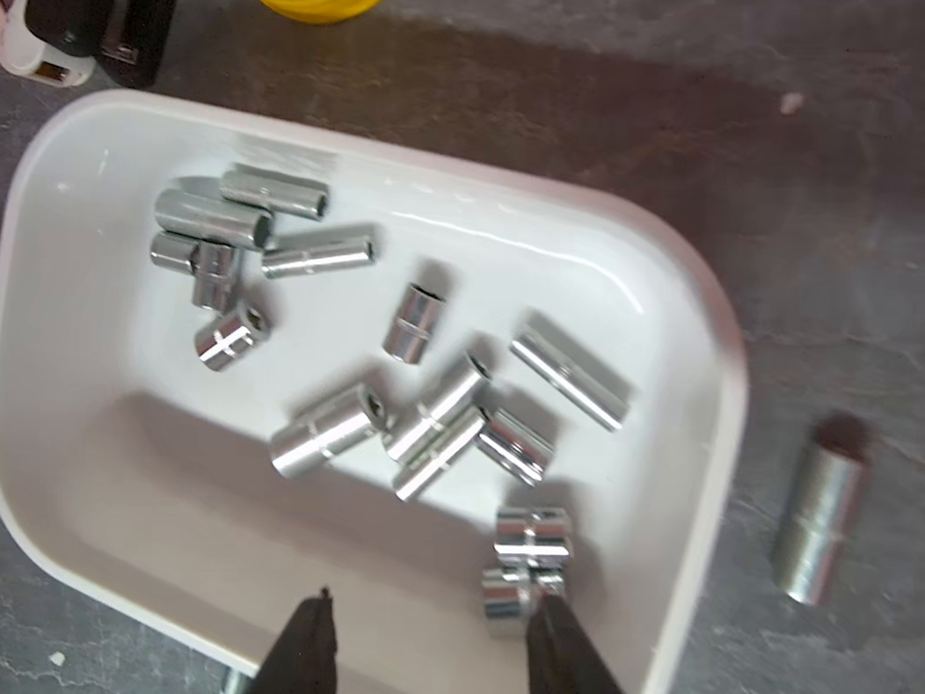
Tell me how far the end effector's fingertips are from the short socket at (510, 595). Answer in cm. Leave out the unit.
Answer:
14
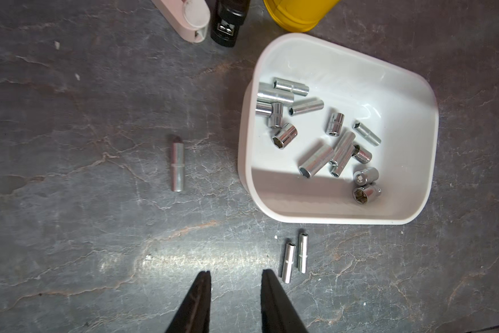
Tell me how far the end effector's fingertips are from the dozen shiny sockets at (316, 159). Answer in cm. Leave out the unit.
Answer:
19
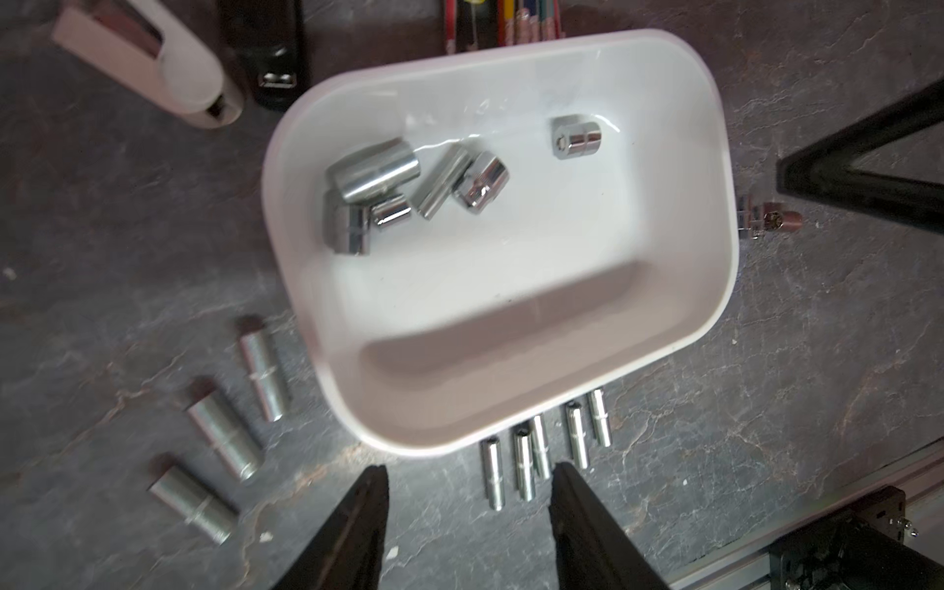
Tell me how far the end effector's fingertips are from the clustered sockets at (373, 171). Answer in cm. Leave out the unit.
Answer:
15
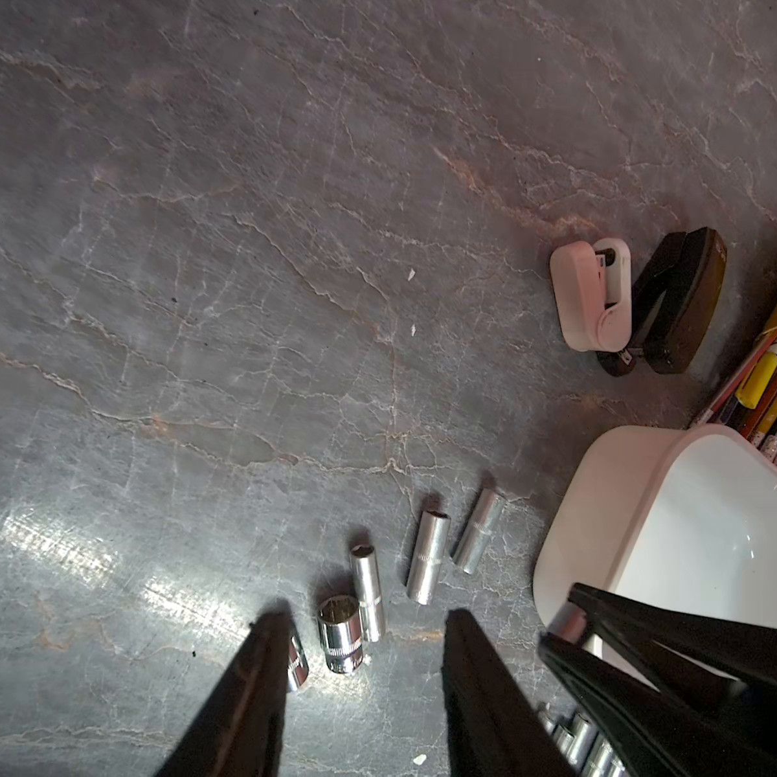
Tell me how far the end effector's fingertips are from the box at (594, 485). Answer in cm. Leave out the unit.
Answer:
23
